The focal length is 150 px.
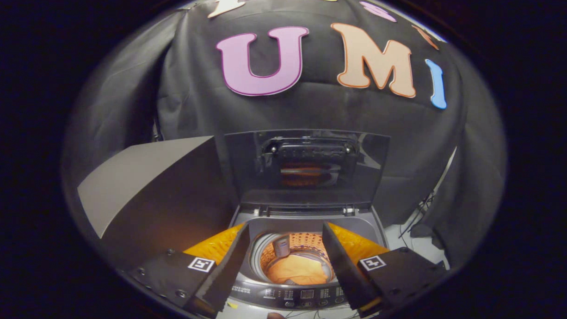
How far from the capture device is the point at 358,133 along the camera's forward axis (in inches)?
10.58

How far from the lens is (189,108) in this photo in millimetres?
479

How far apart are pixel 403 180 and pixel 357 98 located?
0.483 m

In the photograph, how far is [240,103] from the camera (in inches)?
18.39

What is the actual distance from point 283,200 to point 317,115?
1.012 feet

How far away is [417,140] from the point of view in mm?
429

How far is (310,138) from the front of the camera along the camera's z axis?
282 millimetres

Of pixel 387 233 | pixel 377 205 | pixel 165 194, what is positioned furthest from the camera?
pixel 387 233

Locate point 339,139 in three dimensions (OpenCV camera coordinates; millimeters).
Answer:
(107, -46, 277)

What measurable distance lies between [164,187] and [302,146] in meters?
0.246

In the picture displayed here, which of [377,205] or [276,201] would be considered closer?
[276,201]

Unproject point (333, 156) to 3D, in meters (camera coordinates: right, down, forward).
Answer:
(0.100, -0.007, 0.292)

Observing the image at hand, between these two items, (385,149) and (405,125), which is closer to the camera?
(385,149)

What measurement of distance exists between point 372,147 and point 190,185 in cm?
34.9

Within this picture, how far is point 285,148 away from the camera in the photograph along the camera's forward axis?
0.294m

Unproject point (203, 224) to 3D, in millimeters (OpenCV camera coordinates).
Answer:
(-153, 137, 231)

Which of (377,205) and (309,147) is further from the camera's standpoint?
(377,205)

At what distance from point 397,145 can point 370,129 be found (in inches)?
5.91

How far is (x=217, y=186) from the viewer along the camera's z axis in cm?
30.8

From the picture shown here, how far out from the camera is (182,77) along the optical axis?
1.332ft

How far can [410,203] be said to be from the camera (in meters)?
0.616

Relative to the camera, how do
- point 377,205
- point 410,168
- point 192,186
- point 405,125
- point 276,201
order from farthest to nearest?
point 377,205 > point 410,168 > point 405,125 > point 276,201 > point 192,186

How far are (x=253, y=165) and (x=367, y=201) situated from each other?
304mm
